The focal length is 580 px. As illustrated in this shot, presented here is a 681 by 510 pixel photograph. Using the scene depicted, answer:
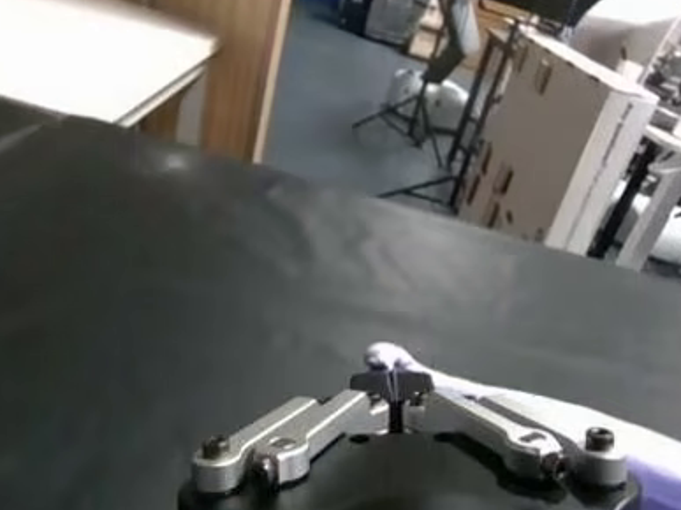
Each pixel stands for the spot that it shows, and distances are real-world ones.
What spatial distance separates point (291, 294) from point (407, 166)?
277.3cm

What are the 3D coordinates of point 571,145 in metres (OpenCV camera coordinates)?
(0.533, -0.254, 1.301)

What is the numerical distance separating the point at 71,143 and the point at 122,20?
1.857 feet

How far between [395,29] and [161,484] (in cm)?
643.3

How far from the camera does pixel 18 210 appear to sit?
412 mm

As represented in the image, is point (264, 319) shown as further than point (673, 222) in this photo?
No

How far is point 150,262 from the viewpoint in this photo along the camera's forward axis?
0.399 m

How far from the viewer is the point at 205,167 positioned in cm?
53.9

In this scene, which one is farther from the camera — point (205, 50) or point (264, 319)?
point (205, 50)

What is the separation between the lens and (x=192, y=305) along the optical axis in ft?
1.220

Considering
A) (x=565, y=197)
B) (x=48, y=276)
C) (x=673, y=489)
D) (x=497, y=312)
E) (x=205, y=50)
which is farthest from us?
(x=565, y=197)

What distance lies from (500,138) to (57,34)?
1329 millimetres

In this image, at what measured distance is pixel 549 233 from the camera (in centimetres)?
133.5

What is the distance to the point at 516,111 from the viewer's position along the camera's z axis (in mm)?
1693

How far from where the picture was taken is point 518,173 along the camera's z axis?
1.589 metres

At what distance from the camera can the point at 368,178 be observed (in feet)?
9.255

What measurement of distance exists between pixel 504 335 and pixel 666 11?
7.493ft

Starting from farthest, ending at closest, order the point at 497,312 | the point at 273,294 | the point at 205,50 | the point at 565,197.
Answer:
the point at 565,197 → the point at 205,50 → the point at 497,312 → the point at 273,294

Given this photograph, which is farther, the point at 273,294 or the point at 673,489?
the point at 273,294

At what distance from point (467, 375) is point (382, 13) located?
6342 mm

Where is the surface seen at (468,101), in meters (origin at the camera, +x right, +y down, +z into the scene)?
(0.739, -0.882, 3.261)

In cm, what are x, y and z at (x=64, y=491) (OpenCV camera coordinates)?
(-11.4, 9.8, 24.6)

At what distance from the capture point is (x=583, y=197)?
1282 millimetres
